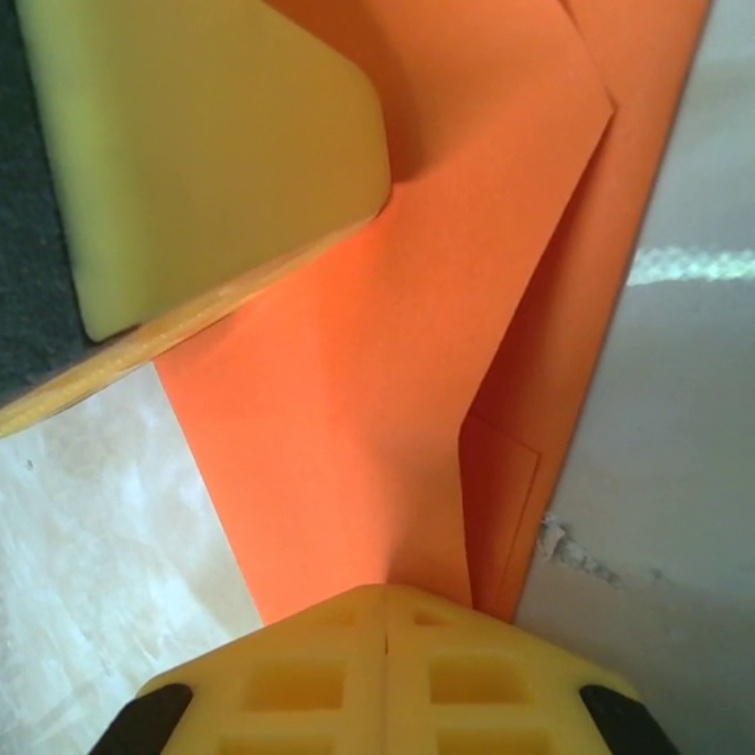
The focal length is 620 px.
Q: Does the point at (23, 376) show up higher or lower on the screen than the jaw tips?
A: Higher.
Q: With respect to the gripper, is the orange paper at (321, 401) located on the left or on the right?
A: Left.
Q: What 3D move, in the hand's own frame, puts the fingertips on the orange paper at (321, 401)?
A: Left: 1.1 cm, up: 2.9 cm, forward: 1.6 cm.
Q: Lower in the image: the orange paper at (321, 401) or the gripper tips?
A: The gripper tips.
